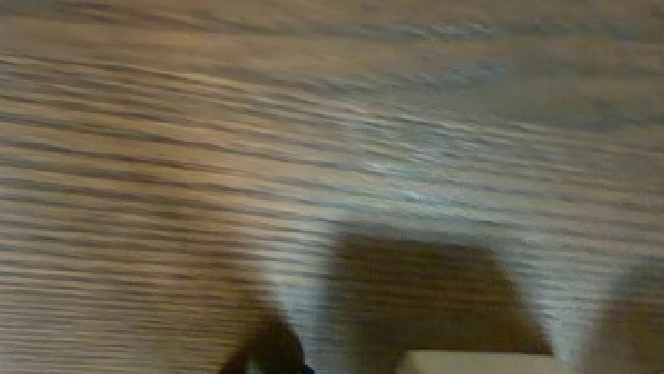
Input: I want to know how far point column 383, row 13 is from the camera.
1) 23.8 cm 2) 13.6 cm 3) 7.8 cm
Output: 3) 7.8 cm
Input: Point column 459, row 164 or point column 80, row 28: which one is nearer the camera?
1) point column 459, row 164 2) point column 80, row 28
Output: 2) point column 80, row 28
Input: Say the depth of point column 655, row 173.
1) 10.0 cm 2) 5.2 cm 3) 2.7 cm
Output: 1) 10.0 cm
